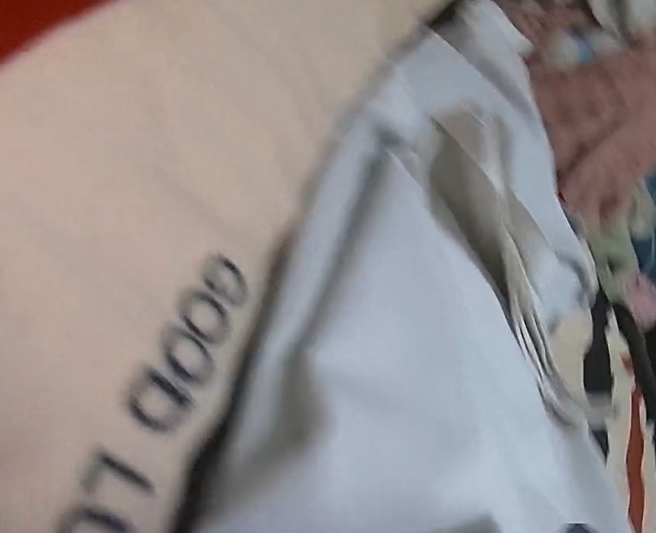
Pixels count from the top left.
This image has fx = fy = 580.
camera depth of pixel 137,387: 13.8 centimeters
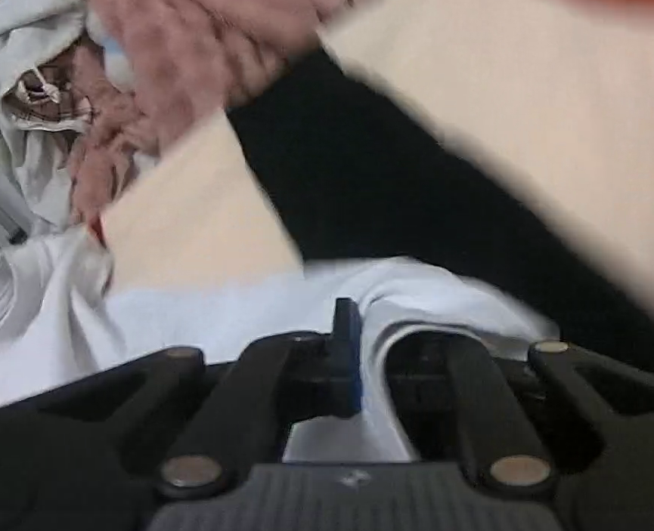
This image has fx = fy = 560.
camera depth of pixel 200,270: 27.8 centimeters
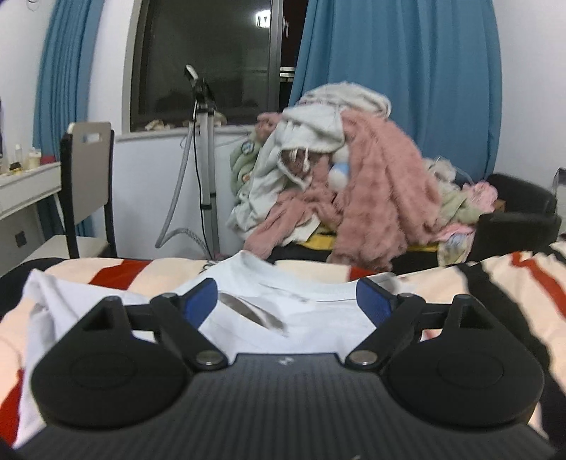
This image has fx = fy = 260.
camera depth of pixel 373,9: 107.7 centimeters
